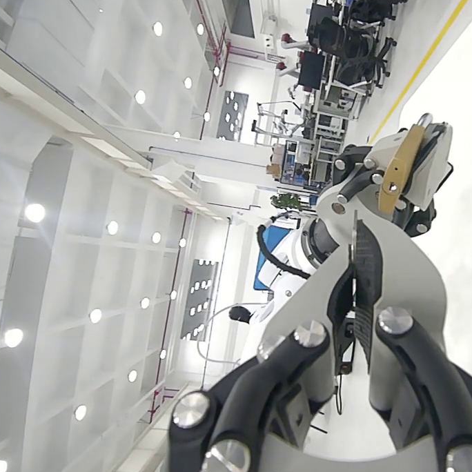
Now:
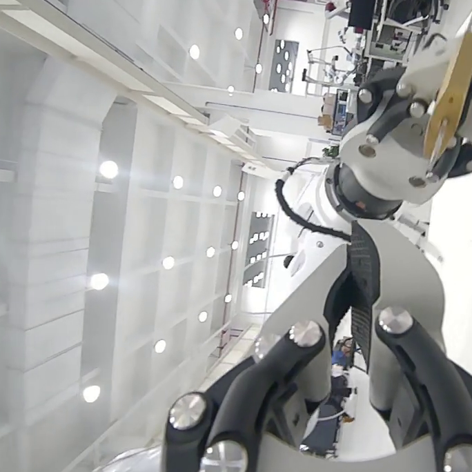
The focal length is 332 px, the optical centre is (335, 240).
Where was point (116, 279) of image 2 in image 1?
[34, 334]
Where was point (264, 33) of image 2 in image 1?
[214, 84]
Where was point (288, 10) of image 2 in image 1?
[239, 65]
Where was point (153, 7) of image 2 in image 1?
[100, 52]
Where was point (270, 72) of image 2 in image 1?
[219, 121]
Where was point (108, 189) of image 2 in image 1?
[32, 234]
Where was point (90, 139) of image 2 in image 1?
[17, 179]
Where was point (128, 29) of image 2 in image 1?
[70, 71]
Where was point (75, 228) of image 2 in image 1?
out of view
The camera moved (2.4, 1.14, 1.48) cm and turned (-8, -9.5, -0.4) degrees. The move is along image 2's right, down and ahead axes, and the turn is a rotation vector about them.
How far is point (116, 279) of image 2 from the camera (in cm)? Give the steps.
Match in image 1: (34, 334)
Lens distortion: too large to triangulate
Depth by eye ~ 374.5 cm
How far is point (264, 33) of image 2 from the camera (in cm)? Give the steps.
Match in image 1: (214, 84)
Lens distortion: too large to triangulate
Depth by eye ~ 612.9 cm
